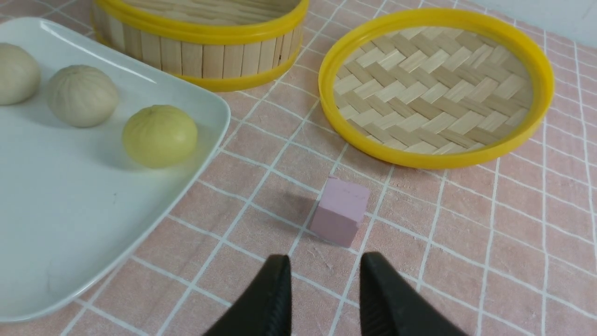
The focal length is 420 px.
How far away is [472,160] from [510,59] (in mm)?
141

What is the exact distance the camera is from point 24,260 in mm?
269

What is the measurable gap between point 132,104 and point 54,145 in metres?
0.072

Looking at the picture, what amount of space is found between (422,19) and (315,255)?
31.0 cm

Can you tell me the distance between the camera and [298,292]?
0.966 ft

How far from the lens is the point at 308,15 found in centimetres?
55.2

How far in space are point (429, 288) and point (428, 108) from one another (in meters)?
0.192

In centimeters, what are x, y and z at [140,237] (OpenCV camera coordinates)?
(-10.8, 4.0, 27.5)

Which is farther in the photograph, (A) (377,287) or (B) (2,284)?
(B) (2,284)

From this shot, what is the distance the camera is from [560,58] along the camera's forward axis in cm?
61.3

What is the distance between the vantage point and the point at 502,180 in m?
0.413

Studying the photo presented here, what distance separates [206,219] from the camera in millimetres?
319

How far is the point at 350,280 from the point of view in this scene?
1.014 ft

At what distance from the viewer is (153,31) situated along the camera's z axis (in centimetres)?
37.2

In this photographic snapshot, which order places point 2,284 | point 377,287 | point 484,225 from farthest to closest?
point 484,225, point 2,284, point 377,287

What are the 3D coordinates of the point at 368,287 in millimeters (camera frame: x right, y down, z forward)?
(15, 27, 103)

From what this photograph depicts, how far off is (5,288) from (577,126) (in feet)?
1.878

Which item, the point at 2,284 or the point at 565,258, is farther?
the point at 565,258

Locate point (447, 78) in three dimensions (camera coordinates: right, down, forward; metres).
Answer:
(0.147, -0.103, 0.448)

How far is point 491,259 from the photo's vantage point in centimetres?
34.7

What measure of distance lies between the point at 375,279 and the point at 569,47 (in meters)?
0.701

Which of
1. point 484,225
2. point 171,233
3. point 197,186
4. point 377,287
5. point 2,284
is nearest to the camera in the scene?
point 377,287

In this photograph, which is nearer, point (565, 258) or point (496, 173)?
point (565, 258)
